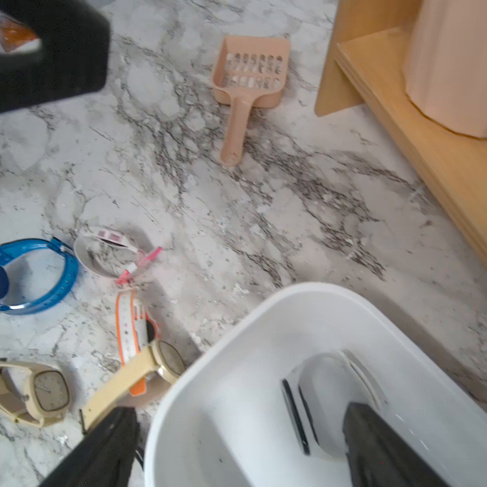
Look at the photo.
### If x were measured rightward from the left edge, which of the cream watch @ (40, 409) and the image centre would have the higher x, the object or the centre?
The centre.

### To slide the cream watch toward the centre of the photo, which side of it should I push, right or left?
Left.

